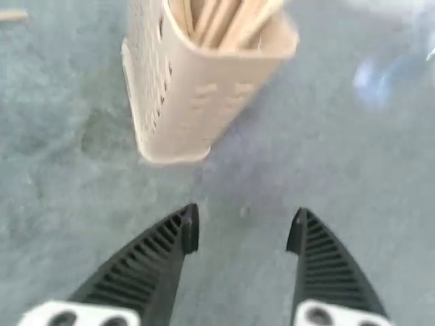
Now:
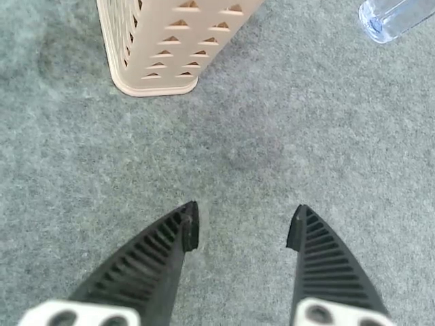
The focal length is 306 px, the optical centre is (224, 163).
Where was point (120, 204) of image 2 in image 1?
hidden
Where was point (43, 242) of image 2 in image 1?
hidden
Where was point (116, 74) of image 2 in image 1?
[143, 146]
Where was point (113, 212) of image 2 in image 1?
hidden
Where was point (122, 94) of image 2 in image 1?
[148, 162]
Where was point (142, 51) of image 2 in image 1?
[163, 132]
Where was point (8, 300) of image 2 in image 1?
out of view
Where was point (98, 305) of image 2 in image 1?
on the gripper
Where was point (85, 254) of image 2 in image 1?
hidden
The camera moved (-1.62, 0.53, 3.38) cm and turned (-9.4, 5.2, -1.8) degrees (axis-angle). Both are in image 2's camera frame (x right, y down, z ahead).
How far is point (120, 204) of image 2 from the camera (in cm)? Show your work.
In image 1: hidden, so can't triangulate
Estimated depth ≈ 22.3 cm
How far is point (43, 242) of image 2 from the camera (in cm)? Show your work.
In image 1: hidden, so can't triangulate
Estimated depth ≈ 19.8 cm
